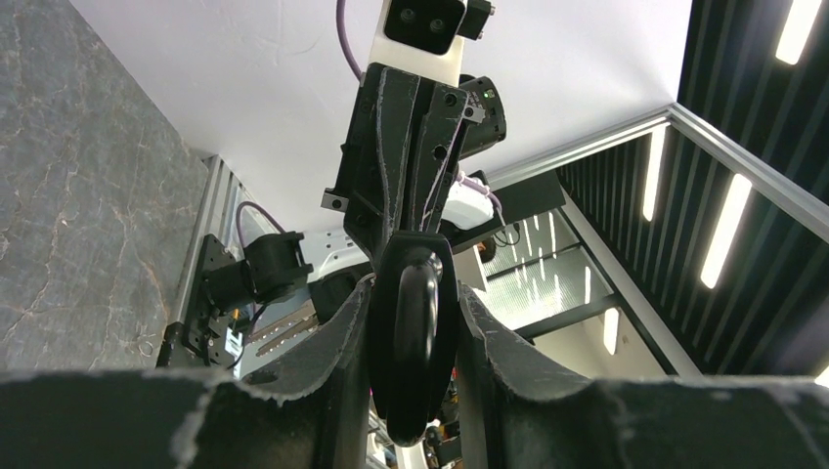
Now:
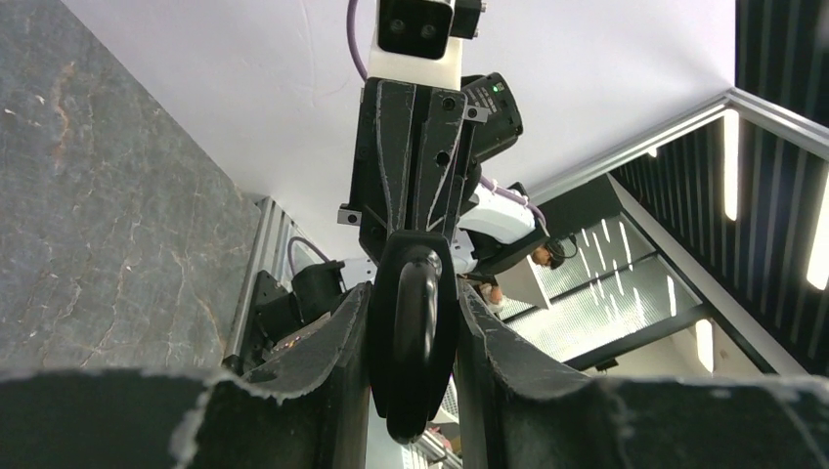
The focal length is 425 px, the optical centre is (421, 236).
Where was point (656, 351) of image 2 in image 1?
[568, 334]
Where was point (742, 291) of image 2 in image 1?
[647, 285]
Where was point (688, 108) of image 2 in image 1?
[633, 117]
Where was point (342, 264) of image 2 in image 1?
[301, 236]
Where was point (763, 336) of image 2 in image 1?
[659, 326]
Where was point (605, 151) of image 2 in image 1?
[553, 149]
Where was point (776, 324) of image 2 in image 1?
[671, 316]
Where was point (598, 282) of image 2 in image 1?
[523, 268]
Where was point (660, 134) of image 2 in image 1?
[605, 138]
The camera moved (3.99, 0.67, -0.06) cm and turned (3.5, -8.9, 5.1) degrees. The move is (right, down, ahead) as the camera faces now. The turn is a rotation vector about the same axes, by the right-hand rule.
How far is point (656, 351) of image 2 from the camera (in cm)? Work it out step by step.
Same point in image 1: (568, 334)
Lens distortion: small
Corrected for the turn = (568, 334) rotated by (-3.5, 8.9, -5.1) degrees = (660, 352)
Disparity in x = 660 - 656 = 4 px, too small to triangulate
Depth: about 404.7 cm
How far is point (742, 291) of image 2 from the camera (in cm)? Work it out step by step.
Same point in image 1: (647, 285)
Lens distortion: small
Corrected for the turn = (647, 285) rotated by (-3.5, 8.9, -5.1) degrees = (748, 292)
Disparity in x = 748 - 742 = 6 px, too small to triangulate
Depth: about 355.7 cm
